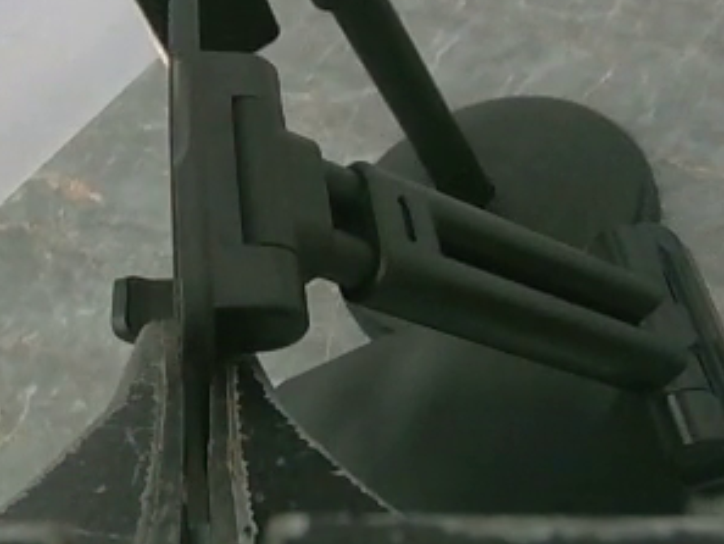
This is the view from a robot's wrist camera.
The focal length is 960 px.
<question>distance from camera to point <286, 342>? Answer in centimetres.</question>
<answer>12.3 centimetres</answer>
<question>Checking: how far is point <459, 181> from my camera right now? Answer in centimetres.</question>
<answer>32.1 centimetres</answer>
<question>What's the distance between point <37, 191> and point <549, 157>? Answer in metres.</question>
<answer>0.289 metres</answer>
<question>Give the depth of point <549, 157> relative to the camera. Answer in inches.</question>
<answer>13.3 inches</answer>
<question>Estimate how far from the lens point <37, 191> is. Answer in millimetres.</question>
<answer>499 millimetres</answer>
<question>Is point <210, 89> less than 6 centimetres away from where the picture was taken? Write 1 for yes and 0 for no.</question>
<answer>0</answer>
